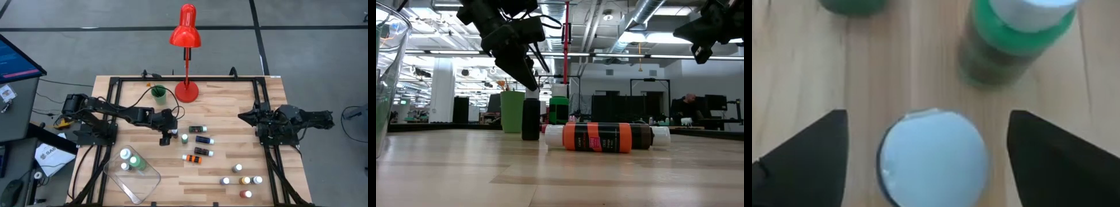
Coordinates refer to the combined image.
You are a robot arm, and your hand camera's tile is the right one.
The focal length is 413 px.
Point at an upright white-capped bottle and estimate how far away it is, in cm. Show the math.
Pixel: (933, 165)
Opposite edges: (877, 165), (988, 165)
Span in the image = 988 - 877 = 111 px
True span ≈ 2.8 cm
Distance = focal length · true span / span in the image = 413 · 2.8 / 111 = 10.4 cm
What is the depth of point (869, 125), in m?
0.204
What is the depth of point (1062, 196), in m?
0.080
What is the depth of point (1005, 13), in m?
0.128
